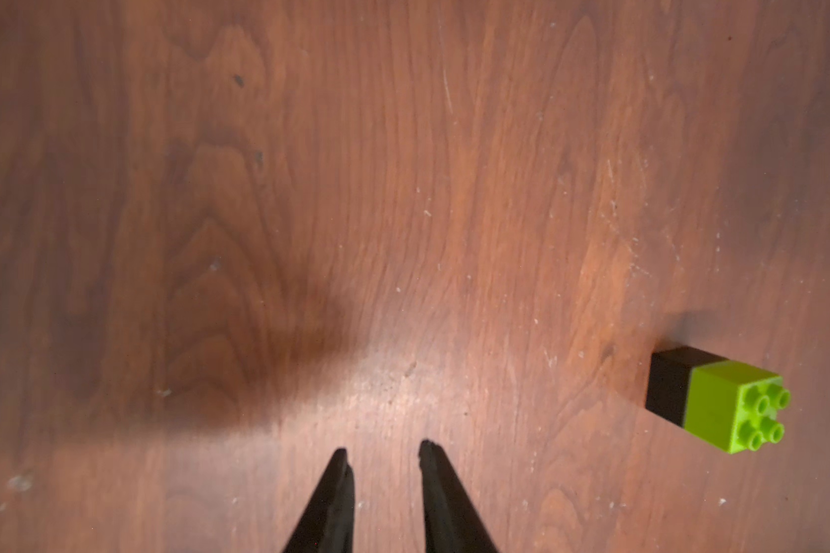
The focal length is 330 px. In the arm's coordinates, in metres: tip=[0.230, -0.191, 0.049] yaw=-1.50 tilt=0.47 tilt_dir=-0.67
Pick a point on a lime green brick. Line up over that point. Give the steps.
Lime green brick: at (740, 394)
Where the gripper would land: (362, 388)
Error right in the image ≈ 0.165 m
Error up in the image ≈ -0.012 m
Image right, in the arm's axes = (cos(yaw), sin(yaw)) = (cos(-1.50), sin(-1.50)) = (0.071, -0.997)
Image up, in the arm's axes = (-sin(yaw), cos(yaw)) = (0.997, 0.071)
Move = error right * image right + error up * image up = 0.165 * (0.071, -0.997) + (-0.012) * (0.997, 0.071) = (0.000, -0.165) m
Target = tip + move = (0.230, -0.191) + (0.000, -0.165) = (0.230, -0.356) m
Distance to move = sqrt(0.000^2 + (-0.165)^2) = 0.165 m
Lined up already (within 0.02 m)? 0.165 >= 0.02, so no
